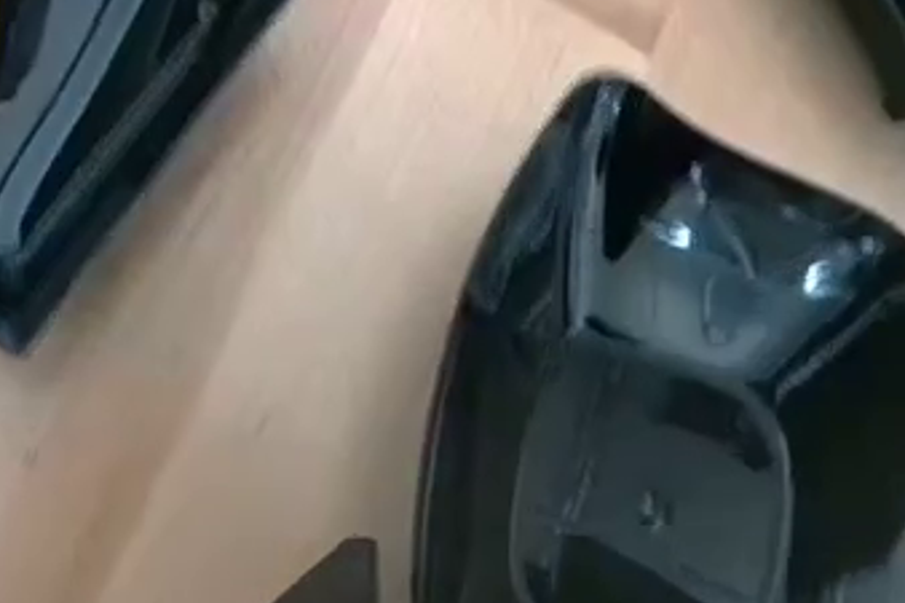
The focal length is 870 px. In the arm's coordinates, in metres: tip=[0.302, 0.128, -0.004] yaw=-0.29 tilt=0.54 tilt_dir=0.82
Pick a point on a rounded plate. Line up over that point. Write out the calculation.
Rounded plate: at (724, 475)
Where the gripper would land: (478, 575)
Gap right in the picture ~ 0.026 m
Gap up in the picture ~ 0.012 m
Picture right, in the arm's axes = (cos(yaw), sin(yaw)) = (cos(-0.29), sin(-0.29)) = (0.958, -0.286)
Picture up, in the arm's axes = (-sin(yaw), cos(yaw)) = (0.286, 0.958)
Move = gap right * picture right + gap up * picture up = 0.026 * (0.958, -0.286) + 0.012 * (0.286, 0.958) = (0.028, 0.004) m
Target = tip + move = (0.302, 0.128) + (0.028, 0.004) = (0.330, 0.132) m
Length of the move = sqrt(0.028**2 + 0.004**2) = 0.028 m
Lined up before moving (within 0.02 m)? 0.028 >= 0.02, so no
